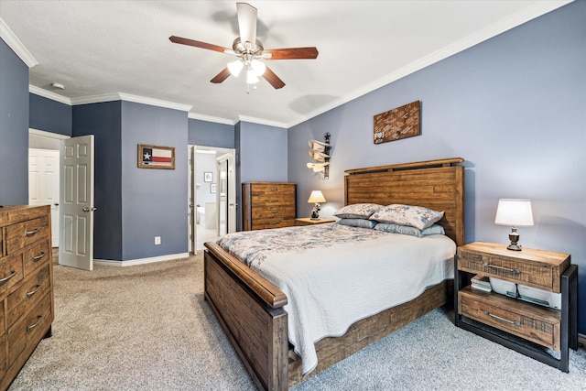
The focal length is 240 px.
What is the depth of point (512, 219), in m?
1.812
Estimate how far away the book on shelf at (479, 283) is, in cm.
206.2
